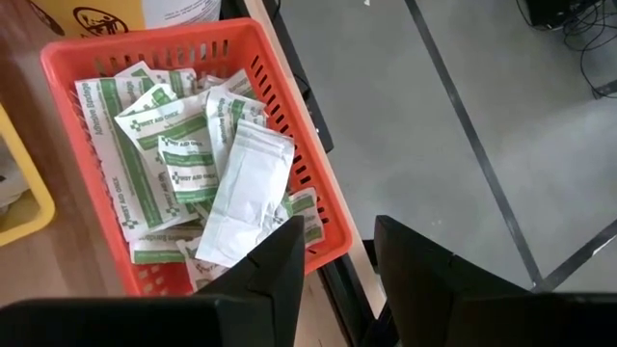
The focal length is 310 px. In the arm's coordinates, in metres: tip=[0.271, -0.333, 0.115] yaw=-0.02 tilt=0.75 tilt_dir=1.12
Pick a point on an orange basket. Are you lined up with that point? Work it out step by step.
Orange basket: pixel (222, 47)
Where the gripper would land if lowered vertically: (288, 241)
Offset right in the image ≈ -0.044 m
Offset up in the image ≈ 0.118 m
Image right, in the arm's axes = (cos(yaw), sin(yaw)) = (cos(-0.02), sin(-0.02)) = (1.000, -0.020)
Image up, in the arm's axes = (-sin(yaw), cos(yaw)) = (0.020, 1.000)
Move = offset right * image right + offset up * image up = -0.044 * (1.000, -0.020) + 0.118 * (0.020, 1.000) = (-0.042, 0.119) m
Target = tip + move = (0.271, -0.333) + (-0.042, 0.119) = (0.229, -0.214) m
Length of the move = sqrt((-0.042)^2 + 0.119^2) = 0.126 m
Lined up (within 0.02 m)? 0.126 >= 0.02, so no
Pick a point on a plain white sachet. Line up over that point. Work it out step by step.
Plain white sachet: pixel (254, 181)
Where the gripper would land if lowered vertically: (288, 241)
Offset right in the image ≈ -0.022 m
Offset up in the image ≈ 0.031 m
Image right, in the arm's axes = (cos(yaw), sin(yaw)) = (cos(-0.02), sin(-0.02)) = (1.000, -0.020)
Image up, in the arm's axes = (-sin(yaw), cos(yaw)) = (0.020, 1.000)
Move = offset right * image right + offset up * image up = -0.022 * (1.000, -0.020) + 0.031 * (0.020, 1.000) = (-0.021, 0.031) m
Target = tip + move = (0.271, -0.333) + (-0.021, 0.031) = (0.250, -0.302) m
Length of the move = sqrt((-0.021)^2 + 0.031^2) = 0.037 m
Lined up before moving (within 0.02 m)? 0.037 >= 0.02, so no
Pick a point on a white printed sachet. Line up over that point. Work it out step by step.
White printed sachet: pixel (148, 210)
Where the gripper would land if lowered vertically: (288, 241)
Offset right in the image ≈ -0.069 m
Offset up in the image ≈ 0.013 m
Image right, in the arm's axes = (cos(yaw), sin(yaw)) = (cos(-0.02), sin(-0.02)) = (1.000, -0.020)
Image up, in the arm's axes = (-sin(yaw), cos(yaw)) = (0.020, 1.000)
Move = offset right * image right + offset up * image up = -0.069 * (1.000, -0.020) + 0.013 * (0.020, 1.000) = (-0.069, 0.014) m
Target = tip + move = (0.271, -0.333) + (-0.069, 0.014) = (0.202, -0.319) m
Length of the move = sqrt((-0.069)^2 + 0.014^2) = 0.070 m
Lined up before moving (within 0.02 m)? 0.070 >= 0.02, so no
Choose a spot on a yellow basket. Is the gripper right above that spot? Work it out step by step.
Yellow basket: pixel (26, 208)
Where the gripper would land if lowered vertically: (288, 241)
Offset right in the image ≈ -0.134 m
Offset up in the image ≈ 0.016 m
Image right, in the arm's axes = (cos(yaw), sin(yaw)) = (cos(-0.02), sin(-0.02)) = (1.000, -0.020)
Image up, in the arm's axes = (-sin(yaw), cos(yaw)) = (0.020, 1.000)
Move = offset right * image right + offset up * image up = -0.134 * (1.000, -0.020) + 0.016 * (0.020, 1.000) = (-0.134, 0.019) m
Target = tip + move = (0.271, -0.333) + (-0.134, 0.019) = (0.137, -0.314) m
Length of the move = sqrt((-0.134)^2 + 0.019^2) = 0.135 m
Lined up (within 0.02 m)? 0.135 >= 0.02, so no
